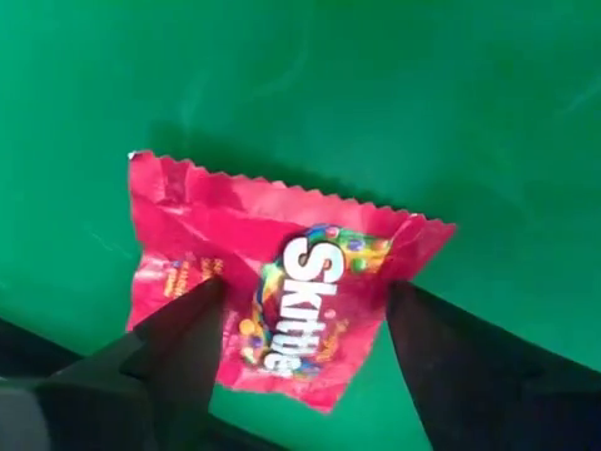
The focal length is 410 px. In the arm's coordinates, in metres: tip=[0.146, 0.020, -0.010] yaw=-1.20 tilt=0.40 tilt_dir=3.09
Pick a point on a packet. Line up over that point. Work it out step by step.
Packet: pixel (307, 251)
Spot straight below the gripper: (312, 299)
Gap right in the image: about -0.002 m
Gap up in the image: about 0.021 m
Image right, in the arm's axes = (cos(yaw), sin(yaw)) = (cos(-1.20), sin(-1.20)) = (0.362, -0.932)
Image up, in the arm's axes = (-sin(yaw), cos(yaw)) = (0.932, 0.362)
Move = gap right * image right + gap up * image up = -0.002 * (0.362, -0.932) + 0.021 * (0.932, 0.362) = (0.019, 0.009) m
Goal = tip + move = (0.146, 0.020) + (0.019, 0.009) = (0.165, 0.029) m
Length of the move = sqrt(0.019^2 + 0.009^2) = 0.021 m
Lined up to begin with (within 0.02 m)? 0.021 >= 0.02, so no
